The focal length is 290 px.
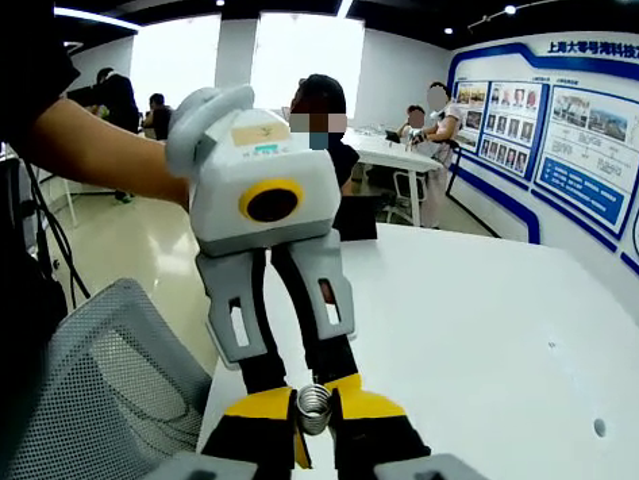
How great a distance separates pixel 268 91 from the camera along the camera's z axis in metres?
4.126

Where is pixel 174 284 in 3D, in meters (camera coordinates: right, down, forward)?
(-0.943, 0.282, 1.677)

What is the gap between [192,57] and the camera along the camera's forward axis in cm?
373.4

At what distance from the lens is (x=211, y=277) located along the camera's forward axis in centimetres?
14.8

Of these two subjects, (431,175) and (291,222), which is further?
(431,175)

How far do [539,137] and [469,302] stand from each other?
9.003 ft

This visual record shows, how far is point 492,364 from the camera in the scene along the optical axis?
35.9 centimetres

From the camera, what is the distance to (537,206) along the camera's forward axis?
220.2cm

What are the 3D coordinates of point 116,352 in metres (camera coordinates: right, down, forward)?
(-0.193, 0.104, 0.206)

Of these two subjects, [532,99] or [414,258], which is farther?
[532,99]

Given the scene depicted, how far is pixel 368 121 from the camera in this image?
436.7 cm

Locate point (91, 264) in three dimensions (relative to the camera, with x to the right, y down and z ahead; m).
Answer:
(-1.767, 0.161, 1.684)

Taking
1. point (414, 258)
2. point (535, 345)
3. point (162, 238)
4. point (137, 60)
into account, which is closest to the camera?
point (535, 345)

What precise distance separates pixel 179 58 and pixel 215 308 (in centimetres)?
529.0

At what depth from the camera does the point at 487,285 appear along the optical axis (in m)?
0.563

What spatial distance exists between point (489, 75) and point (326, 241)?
4.103 m

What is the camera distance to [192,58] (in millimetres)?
3744

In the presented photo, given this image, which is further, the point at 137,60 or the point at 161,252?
the point at 137,60

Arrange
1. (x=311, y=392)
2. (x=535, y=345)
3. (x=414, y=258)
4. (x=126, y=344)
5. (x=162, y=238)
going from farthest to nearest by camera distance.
(x=162, y=238) → (x=414, y=258) → (x=535, y=345) → (x=126, y=344) → (x=311, y=392)

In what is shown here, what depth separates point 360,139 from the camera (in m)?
2.760

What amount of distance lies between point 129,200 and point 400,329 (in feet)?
11.255

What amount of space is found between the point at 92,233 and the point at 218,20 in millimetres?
3877

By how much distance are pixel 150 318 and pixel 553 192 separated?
116.20 inches
